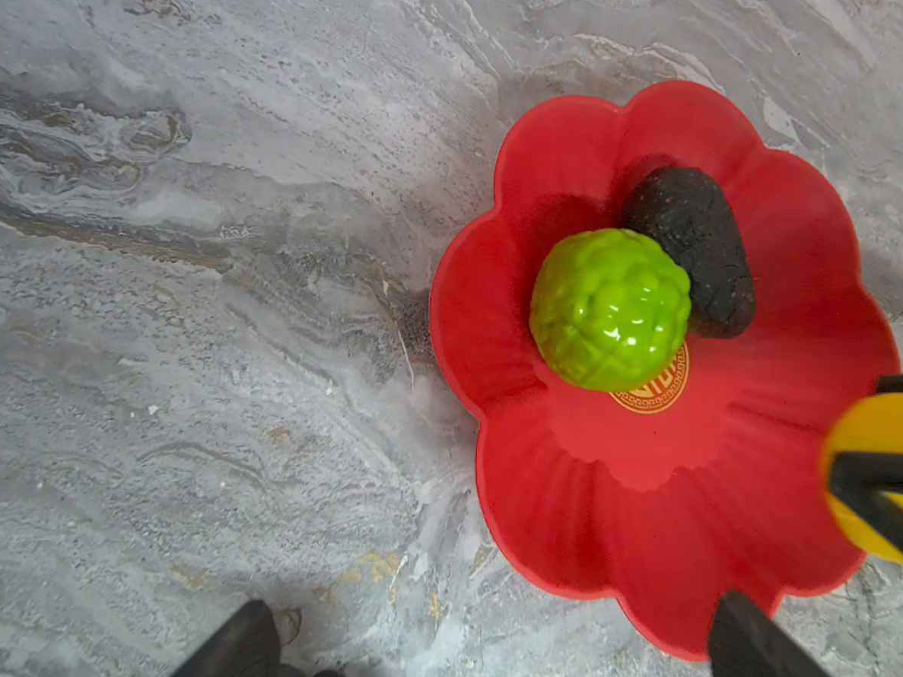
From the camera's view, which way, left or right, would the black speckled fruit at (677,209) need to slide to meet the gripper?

left

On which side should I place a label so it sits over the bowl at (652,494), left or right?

right

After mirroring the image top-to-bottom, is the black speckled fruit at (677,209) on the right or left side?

right

